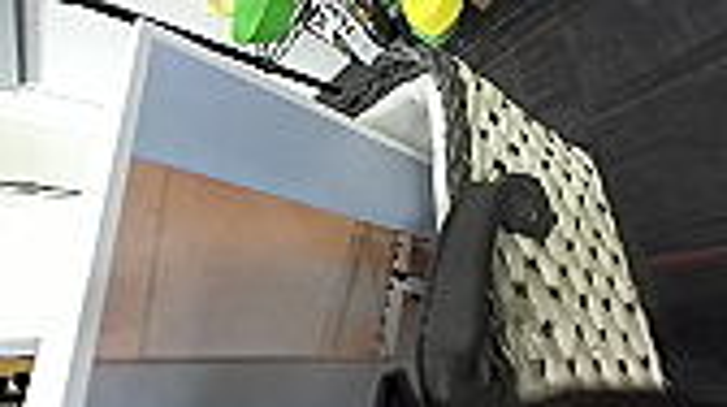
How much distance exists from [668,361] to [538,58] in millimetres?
739

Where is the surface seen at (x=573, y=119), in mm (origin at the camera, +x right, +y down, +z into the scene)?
(522, -208, 892)

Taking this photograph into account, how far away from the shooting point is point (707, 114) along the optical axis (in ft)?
2.296

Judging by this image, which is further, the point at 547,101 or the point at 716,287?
the point at 547,101

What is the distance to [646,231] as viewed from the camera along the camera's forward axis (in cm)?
75.0

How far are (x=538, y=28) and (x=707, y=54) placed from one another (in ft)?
1.250

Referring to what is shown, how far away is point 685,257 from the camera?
2.286 feet

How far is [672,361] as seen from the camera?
69.4 cm

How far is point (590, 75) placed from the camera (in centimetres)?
87.2

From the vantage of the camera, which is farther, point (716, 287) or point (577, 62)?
point (577, 62)

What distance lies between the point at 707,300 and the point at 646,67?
475 mm

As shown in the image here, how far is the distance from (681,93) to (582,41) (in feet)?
0.847

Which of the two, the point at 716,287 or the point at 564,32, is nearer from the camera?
the point at 716,287

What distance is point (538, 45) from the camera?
3.229 ft

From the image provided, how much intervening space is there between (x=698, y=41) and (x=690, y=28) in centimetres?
3.5

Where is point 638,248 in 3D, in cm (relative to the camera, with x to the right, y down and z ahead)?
(57.5, 8.5, 75.7)

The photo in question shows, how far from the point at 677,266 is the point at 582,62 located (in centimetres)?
49.6

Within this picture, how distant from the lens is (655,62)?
773 millimetres

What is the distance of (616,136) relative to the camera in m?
0.817

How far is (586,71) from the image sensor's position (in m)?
0.881

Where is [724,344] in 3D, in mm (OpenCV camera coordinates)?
(637, 235, 642)
